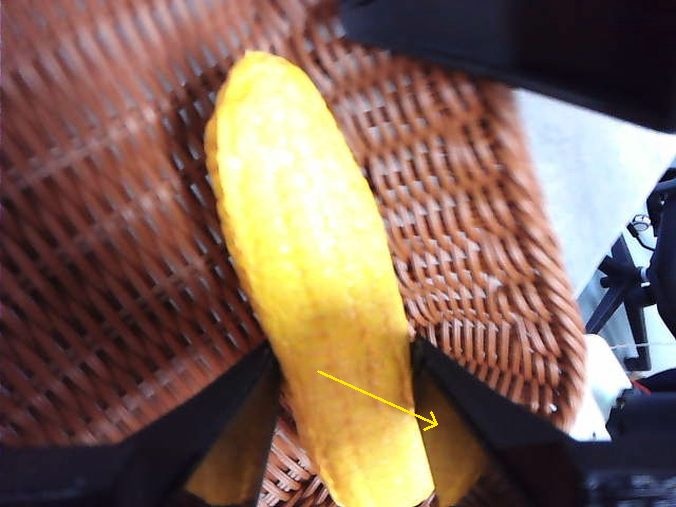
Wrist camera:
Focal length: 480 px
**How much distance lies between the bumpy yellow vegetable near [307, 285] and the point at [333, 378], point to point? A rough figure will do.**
Approximately 25 mm

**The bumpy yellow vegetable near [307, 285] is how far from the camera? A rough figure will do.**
Approximately 113 mm

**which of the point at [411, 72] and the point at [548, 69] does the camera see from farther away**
The point at [411, 72]

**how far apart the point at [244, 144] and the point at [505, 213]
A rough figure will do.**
Approximately 101 mm

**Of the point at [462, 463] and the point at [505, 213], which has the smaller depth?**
The point at [462, 463]

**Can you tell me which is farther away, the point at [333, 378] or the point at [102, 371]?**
The point at [102, 371]

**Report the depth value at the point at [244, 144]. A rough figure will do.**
Approximately 109 mm

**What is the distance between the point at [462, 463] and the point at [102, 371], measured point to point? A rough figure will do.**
Approximately 107 mm

